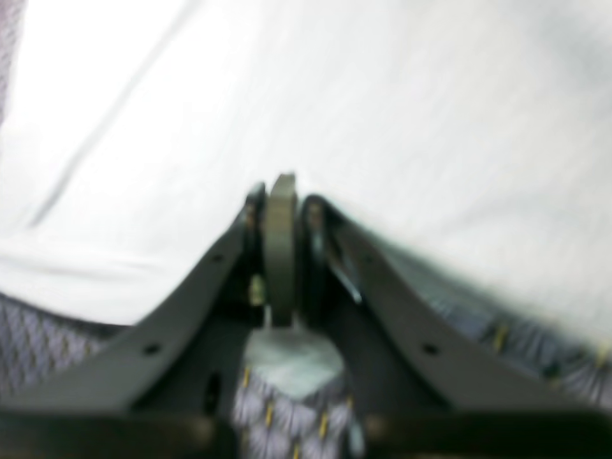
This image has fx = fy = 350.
the spot at pixel [473, 349] z-depth: 0.060 meters.
real distance the spot at pixel [574, 47] to the spot at pixel [473, 349]: 0.196 meters.
the spot at pixel [14, 327]-the spot at pixel [324, 267] closer to camera: The spot at pixel [324, 267].
